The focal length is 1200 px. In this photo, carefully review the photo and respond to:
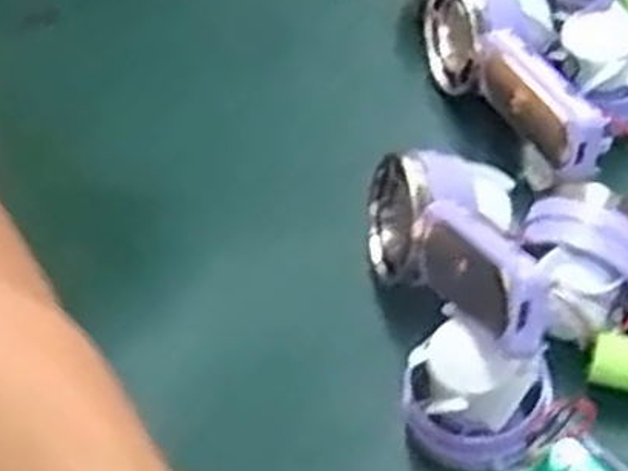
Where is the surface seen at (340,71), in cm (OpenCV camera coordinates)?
(1.1, -6.1, 45.5)

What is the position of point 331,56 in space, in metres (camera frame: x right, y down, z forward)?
(0.007, -0.068, 0.460)

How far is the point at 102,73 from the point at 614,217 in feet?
0.824

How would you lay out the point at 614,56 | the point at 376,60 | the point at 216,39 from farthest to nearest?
the point at 216,39 > the point at 376,60 > the point at 614,56

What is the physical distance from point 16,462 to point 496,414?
5.05 inches

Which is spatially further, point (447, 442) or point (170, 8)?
point (170, 8)

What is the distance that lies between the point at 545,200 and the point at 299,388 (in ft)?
0.393

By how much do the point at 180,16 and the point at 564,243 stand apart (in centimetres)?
23.0

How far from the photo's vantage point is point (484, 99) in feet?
1.320

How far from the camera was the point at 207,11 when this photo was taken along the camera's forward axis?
0.501 meters

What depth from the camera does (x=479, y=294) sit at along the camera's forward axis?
1.057 ft

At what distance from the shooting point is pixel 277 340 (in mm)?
427

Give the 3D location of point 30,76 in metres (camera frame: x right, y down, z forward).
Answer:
(-0.115, -0.065, 0.518)

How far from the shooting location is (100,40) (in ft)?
1.687

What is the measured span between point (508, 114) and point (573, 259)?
7.5 centimetres

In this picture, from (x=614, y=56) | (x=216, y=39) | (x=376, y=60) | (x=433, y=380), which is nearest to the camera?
(x=433, y=380)

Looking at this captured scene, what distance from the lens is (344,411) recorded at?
0.402m

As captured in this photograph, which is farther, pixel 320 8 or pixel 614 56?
pixel 320 8

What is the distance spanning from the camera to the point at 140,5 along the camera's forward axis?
0.513m

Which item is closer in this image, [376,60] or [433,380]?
[433,380]

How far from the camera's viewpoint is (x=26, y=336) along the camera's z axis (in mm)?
271

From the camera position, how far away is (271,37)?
0.481 m

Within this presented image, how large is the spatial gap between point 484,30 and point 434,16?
34 millimetres
